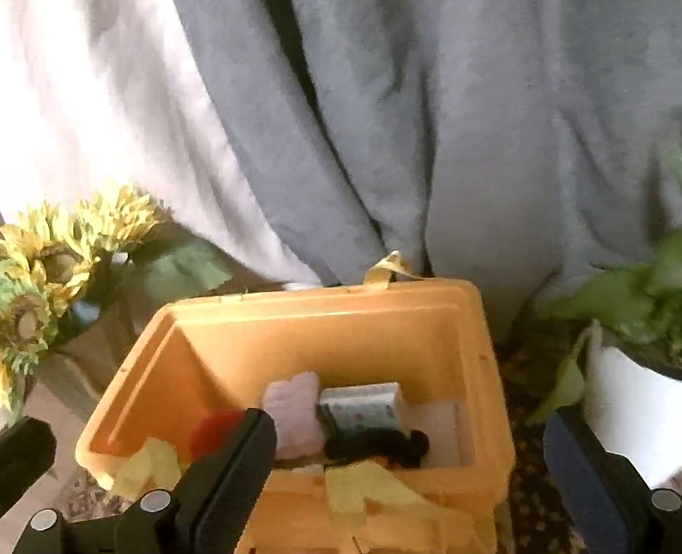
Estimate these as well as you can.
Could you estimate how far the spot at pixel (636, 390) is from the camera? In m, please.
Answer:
0.22 meters
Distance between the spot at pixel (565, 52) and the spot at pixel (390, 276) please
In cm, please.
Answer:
25 centimeters
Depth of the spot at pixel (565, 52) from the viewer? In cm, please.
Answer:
30 centimeters
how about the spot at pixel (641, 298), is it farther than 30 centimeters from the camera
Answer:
no
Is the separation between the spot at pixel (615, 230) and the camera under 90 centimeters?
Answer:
yes
